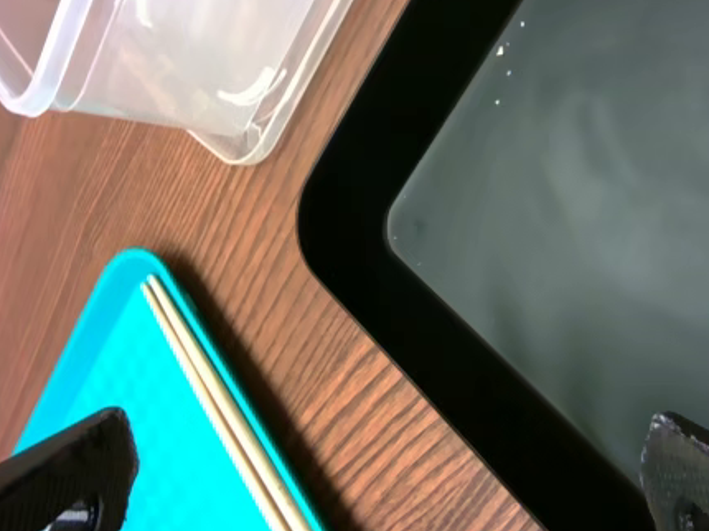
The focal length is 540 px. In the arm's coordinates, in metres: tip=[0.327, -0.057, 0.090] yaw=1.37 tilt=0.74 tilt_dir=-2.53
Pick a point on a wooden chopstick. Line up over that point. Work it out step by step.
Wooden chopstick: pixel (216, 388)
Spot straight below the gripper: (553, 362)
Error right in the image ≈ -0.164 m
Error up in the image ≈ -0.028 m
Image right, in the arm's axes = (cos(yaw), sin(yaw)) = (cos(1.37), sin(1.37)) = (0.199, 0.980)
Image up, in the arm's axes = (-sin(yaw), cos(yaw)) = (-0.980, 0.199)
Move = error right × image right + error up × image up = -0.164 × (0.199, 0.980) + (-0.028) × (-0.980, 0.199) = (-0.005, -0.166) m
Goal = tip + move = (0.327, -0.057) + (-0.005, -0.166) = (0.322, -0.223) m
Length of the move = √((-0.005)² + (-0.166)²) = 0.166 m
Lined up already (within 0.02 m)? 0.166 ≥ 0.02, so no
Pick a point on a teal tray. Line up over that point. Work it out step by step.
Teal tray: pixel (117, 370)
Spot straight below the gripper: (553, 362)
Error right in the image ≈ -0.269 m
Error up in the image ≈ -0.032 m
Image right, in the arm's axes = (cos(yaw), sin(yaw)) = (cos(1.37), sin(1.37)) = (0.199, 0.980)
Image up, in the arm's axes = (-sin(yaw), cos(yaw)) = (-0.980, 0.199)
Move = error right × image right + error up × image up = -0.269 × (0.199, 0.980) + (-0.032) × (-0.980, 0.199) = (-0.022, -0.270) m
Goal = tip + move = (0.327, -0.057) + (-0.022, -0.270) = (0.305, -0.327) m
Length of the move = √((-0.022)² + (-0.270)²) = 0.271 m
Lined up already (within 0.02 m)? 0.271 ≥ 0.02, so no
